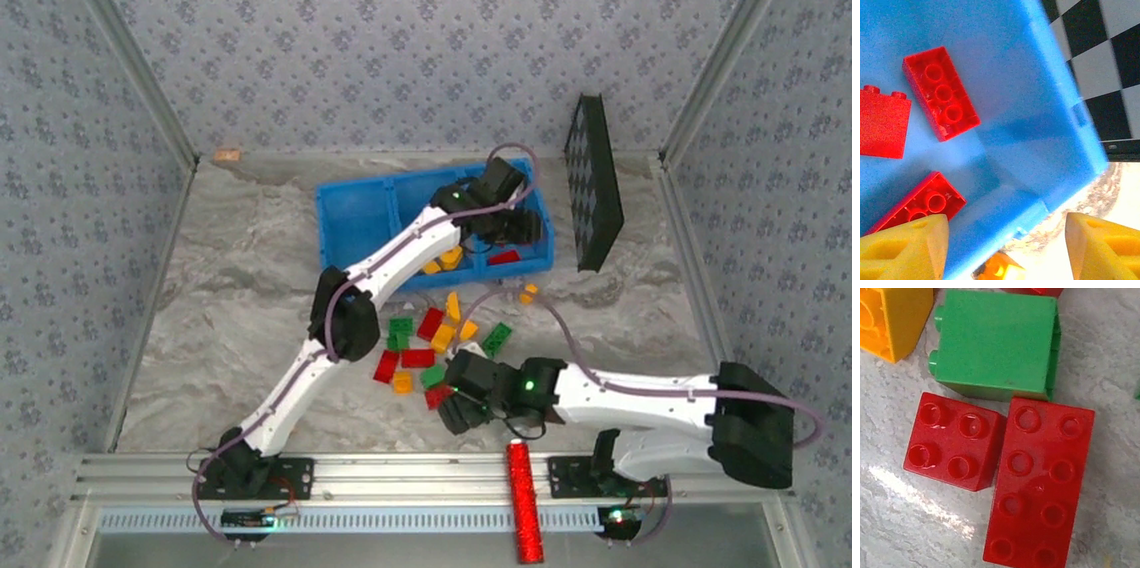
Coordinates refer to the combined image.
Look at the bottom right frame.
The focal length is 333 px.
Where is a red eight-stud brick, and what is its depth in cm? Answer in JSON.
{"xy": [1040, 486], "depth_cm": 12.2}
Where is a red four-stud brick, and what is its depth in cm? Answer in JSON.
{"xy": [951, 441], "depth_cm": 12.6}
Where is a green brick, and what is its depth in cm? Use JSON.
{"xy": [996, 344], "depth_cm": 11.0}
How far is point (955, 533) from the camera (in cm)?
14.7
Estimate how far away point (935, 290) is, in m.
0.14
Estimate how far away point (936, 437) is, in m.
0.13
